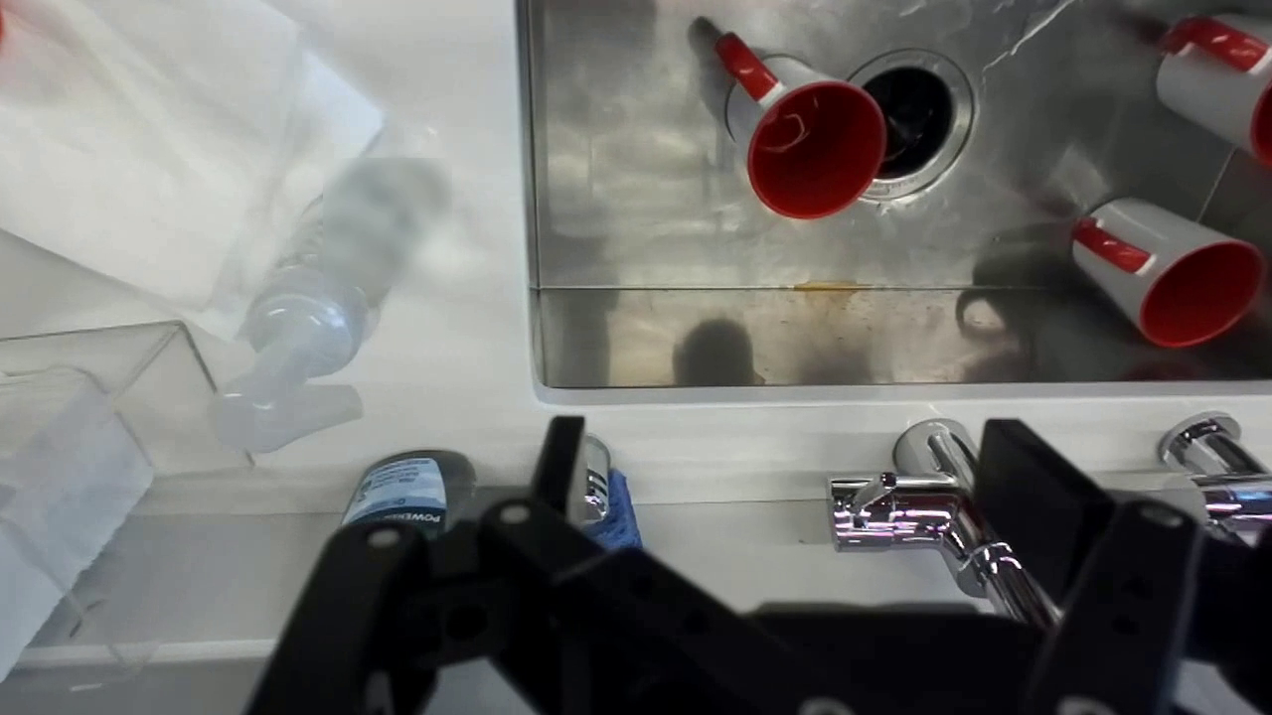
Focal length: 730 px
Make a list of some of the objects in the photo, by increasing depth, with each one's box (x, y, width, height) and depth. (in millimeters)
dish soap bottle: [210, 157, 239, 296]; 281 mm
white paper towel: [0, 0, 383, 316]; 353 mm
white paper towel: [0, 368, 153, 312]; 410 mm
clear plastic container: [0, 322, 252, 381]; 429 mm
chrome faucet: [828, 419, 230, 210]; 449 mm
chrome faucet: [1158, 411, 114, 121]; 468 mm
red and white mug: [1157, 15, 115, 150]; 493 mm
red and white mug: [716, 33, 170, 186]; 533 mm
red and white mug: [1072, 199, 194, 149]; 570 mm
stainless steel sink: [521, 0, 751, 388]; 613 mm

